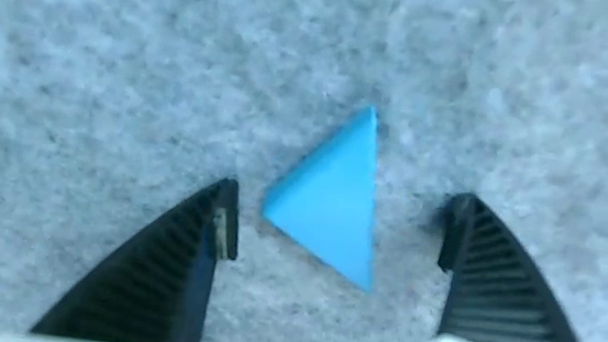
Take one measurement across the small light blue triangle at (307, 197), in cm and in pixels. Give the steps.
Actual size ≈ 2.3 cm
Edges: (268, 196), (373, 199)
Size in the image = √((373 - 268)² + (199 - 196)²) = 105 px
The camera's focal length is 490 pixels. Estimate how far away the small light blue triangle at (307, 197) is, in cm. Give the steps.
Distance = focal length · actual size / size in the image = 490 · 2.3 / 105 = 10.7 cm
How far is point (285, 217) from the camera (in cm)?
10.6
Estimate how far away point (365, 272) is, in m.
0.111
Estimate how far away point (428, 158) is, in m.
0.110
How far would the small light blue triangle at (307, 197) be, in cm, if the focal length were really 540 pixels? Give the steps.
Distance = focal length · actual size / size in the image = 540 · 2.3 / 105 = 11.8 cm
